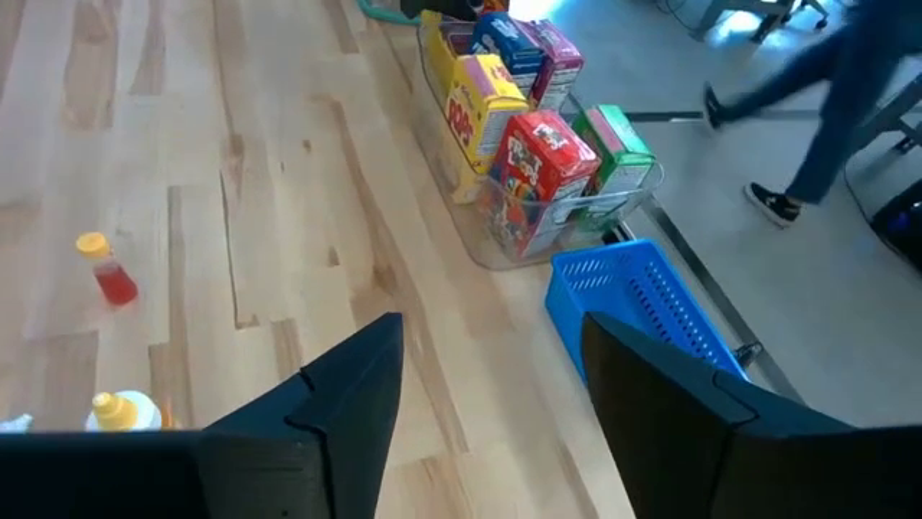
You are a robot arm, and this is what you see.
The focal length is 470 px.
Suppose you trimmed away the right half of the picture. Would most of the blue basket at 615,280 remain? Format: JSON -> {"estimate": "no"}
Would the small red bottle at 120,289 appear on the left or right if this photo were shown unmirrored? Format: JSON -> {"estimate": "left"}
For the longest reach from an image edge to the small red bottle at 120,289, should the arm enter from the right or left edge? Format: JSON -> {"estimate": "right"}
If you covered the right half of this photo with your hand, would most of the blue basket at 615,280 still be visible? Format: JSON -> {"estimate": "no"}
